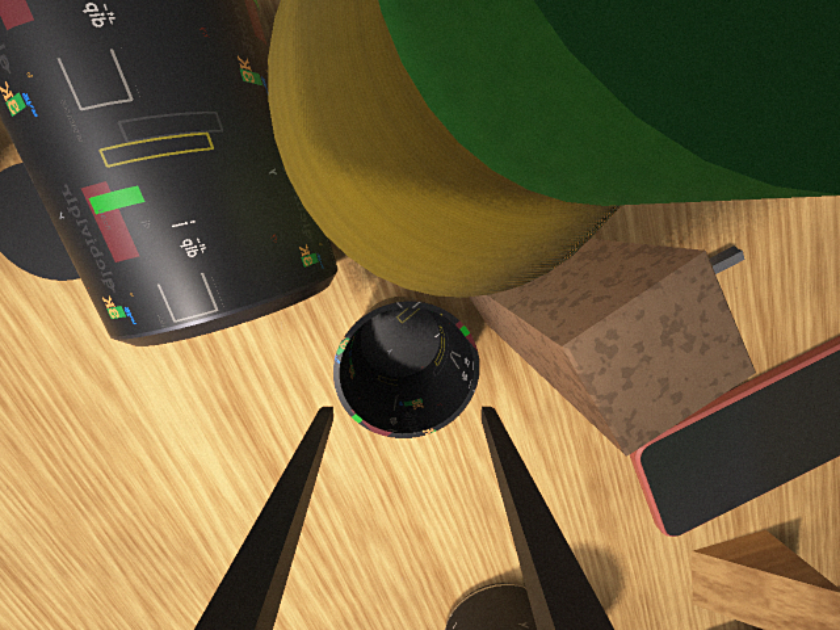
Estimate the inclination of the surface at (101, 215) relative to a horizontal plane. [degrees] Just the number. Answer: 13
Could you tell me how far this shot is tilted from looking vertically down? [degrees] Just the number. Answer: 16
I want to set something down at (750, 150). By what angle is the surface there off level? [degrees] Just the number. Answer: 0
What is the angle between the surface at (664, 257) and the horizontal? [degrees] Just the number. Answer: 90
